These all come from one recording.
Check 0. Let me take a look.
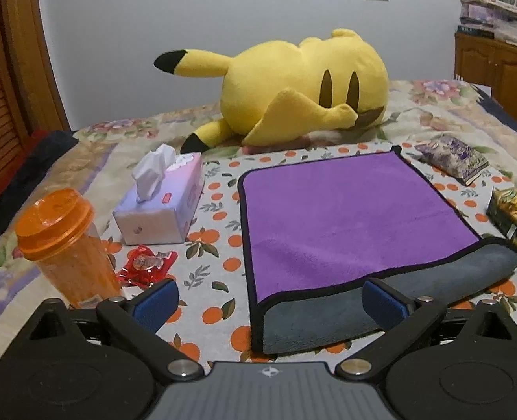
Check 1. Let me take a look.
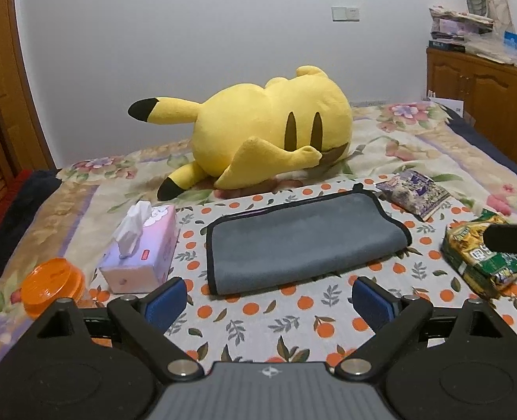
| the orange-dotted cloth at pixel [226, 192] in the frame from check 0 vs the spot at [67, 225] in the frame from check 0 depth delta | 10.0 in. |
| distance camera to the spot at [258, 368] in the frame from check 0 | 2.4 in. |
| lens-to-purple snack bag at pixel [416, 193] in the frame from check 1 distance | 19.0 in. |
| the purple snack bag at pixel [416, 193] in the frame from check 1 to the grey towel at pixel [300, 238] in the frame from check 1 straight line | 9.4 in. |
